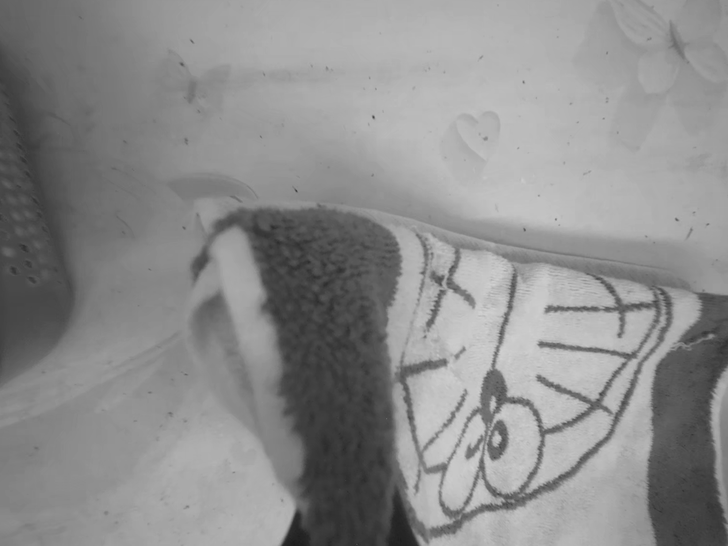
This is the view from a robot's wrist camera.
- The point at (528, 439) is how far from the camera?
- Roughly 21.5 centimetres.
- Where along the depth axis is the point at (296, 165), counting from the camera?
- Roughly 20.8 centimetres.
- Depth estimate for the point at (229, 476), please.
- Roughly 19.6 centimetres.
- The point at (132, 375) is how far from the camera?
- Roughly 18.8 centimetres.
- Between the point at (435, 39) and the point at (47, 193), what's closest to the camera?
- The point at (47, 193).
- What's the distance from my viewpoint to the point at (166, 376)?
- Roughly 19.1 centimetres.
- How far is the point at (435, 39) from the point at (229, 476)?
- Roughly 30.4 centimetres.
